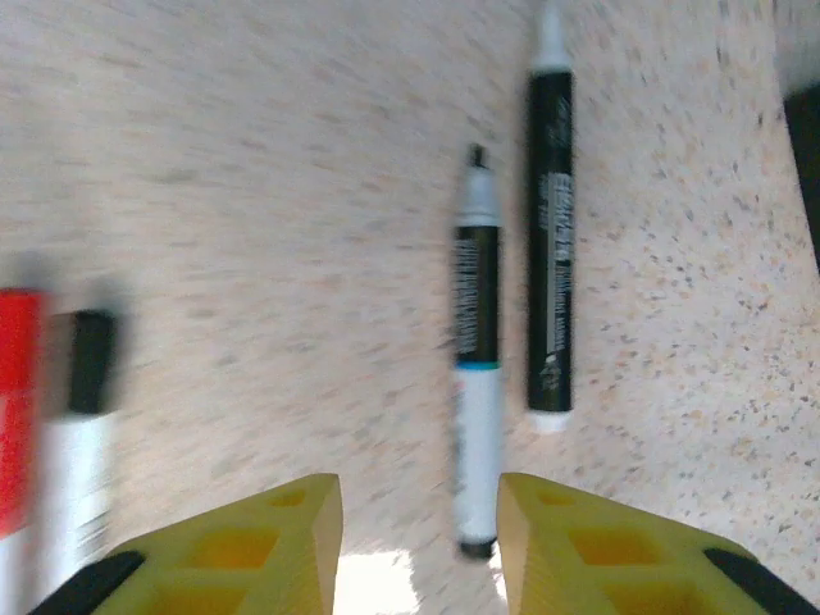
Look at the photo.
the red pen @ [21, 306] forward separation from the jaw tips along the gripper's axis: 0.064 m
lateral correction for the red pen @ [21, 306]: left
